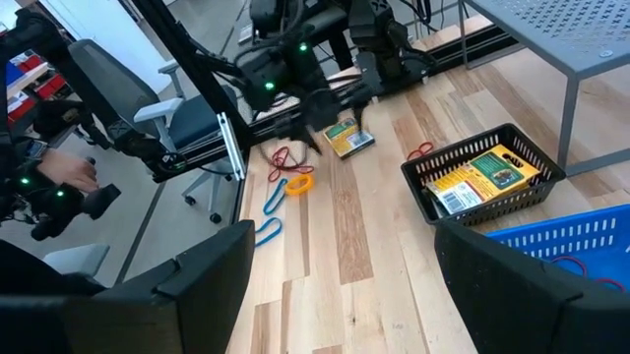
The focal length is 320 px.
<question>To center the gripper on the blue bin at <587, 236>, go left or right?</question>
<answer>right</answer>
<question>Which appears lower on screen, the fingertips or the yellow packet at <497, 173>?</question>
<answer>the fingertips</answer>
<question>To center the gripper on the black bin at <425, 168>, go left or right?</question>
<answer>right</answer>
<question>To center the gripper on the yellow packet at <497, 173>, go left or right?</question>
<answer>right</answer>
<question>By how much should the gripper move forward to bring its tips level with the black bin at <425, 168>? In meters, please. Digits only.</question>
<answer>0.330</answer>
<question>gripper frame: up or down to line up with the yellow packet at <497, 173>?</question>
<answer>down</answer>
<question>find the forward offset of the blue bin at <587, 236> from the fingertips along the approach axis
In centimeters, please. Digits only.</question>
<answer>18.2</answer>
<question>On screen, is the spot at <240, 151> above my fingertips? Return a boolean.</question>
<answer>true</answer>
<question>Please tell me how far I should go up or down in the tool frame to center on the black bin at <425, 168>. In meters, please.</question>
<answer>down: 0.090</answer>
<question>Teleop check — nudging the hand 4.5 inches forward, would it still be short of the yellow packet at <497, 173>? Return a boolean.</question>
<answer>true</answer>
